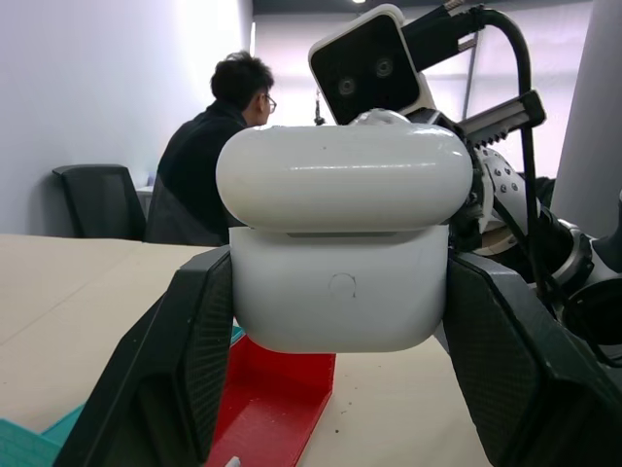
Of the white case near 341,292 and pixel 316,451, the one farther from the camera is pixel 316,451.
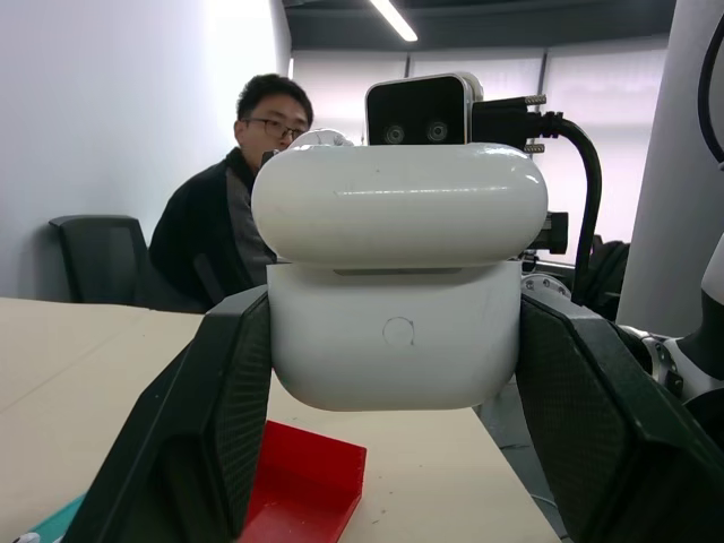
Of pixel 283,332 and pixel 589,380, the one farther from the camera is pixel 283,332.
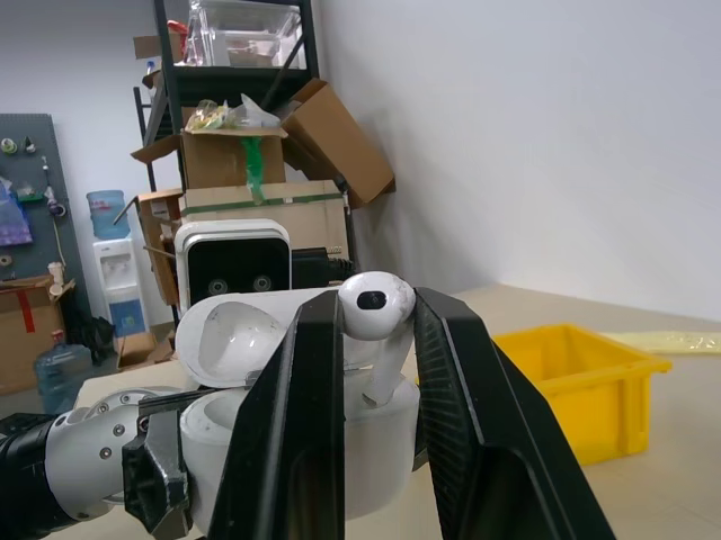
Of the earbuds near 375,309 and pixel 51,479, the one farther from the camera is pixel 51,479.
